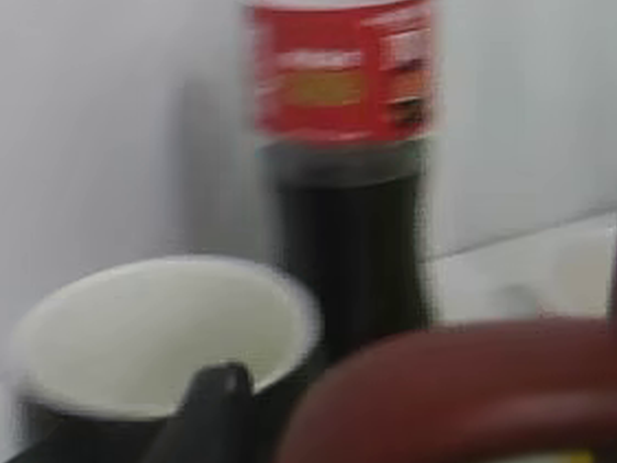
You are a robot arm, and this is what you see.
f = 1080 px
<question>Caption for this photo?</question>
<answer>A blurry close-up of a cup and a dark drink bottle against a pale wall.</answer>
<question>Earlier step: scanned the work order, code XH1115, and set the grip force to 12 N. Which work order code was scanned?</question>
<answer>XH1115</answer>
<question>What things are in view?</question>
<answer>A dark cup with a white inside, a bottle of dark liquid, a rounded dark red object and a black gripper finger are in view.</answer>
<question>What's the range from the camera to point (514, 354)? A rough figure will do. Write numbers in words.</question>
<answer>Eighty-eight millimetres.</answer>
<question>Point (563, 224) or the black mug at (135, 378), which one's closer?</question>
<answer>The black mug at (135, 378).</answer>
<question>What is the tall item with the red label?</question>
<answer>It is a bottle filled with dark liquid, likely cola.</answer>
